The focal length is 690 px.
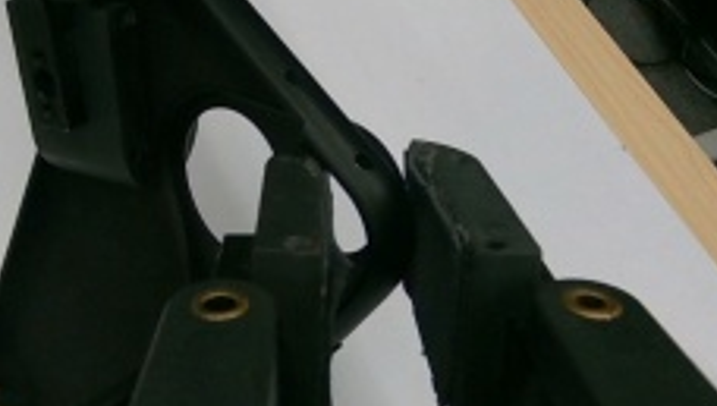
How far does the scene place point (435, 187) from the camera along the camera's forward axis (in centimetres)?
9.1

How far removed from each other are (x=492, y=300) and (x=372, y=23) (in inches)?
12.88

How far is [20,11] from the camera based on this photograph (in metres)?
0.113

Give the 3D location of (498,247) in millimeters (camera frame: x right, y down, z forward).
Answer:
(16, 5, 79)

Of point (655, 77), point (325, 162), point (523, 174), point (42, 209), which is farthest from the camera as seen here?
point (655, 77)

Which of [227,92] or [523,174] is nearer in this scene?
[227,92]

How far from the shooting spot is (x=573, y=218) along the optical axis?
0.372 metres

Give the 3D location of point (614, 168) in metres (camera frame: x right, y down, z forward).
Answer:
(0.147, -0.021, 0.405)

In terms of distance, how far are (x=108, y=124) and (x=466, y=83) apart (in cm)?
30.7

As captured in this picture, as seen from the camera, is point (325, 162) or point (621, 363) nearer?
point (621, 363)

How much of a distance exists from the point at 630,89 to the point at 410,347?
0.292 m

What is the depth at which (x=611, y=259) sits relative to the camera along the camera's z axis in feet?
1.209

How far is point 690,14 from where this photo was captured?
166.5cm

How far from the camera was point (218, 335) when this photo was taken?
0.065m

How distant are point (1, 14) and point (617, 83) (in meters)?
0.393

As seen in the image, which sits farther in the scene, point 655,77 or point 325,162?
point 655,77

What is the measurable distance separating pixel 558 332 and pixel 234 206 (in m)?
0.238

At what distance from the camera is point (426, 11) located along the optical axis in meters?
0.409

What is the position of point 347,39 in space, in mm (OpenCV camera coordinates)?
(-6, -90, 370)

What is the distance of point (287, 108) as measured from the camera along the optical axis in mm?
92

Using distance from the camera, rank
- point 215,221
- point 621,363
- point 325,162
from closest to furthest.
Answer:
point 621,363 < point 325,162 < point 215,221

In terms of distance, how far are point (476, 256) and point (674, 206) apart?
41.2 cm

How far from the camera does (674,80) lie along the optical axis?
1661mm
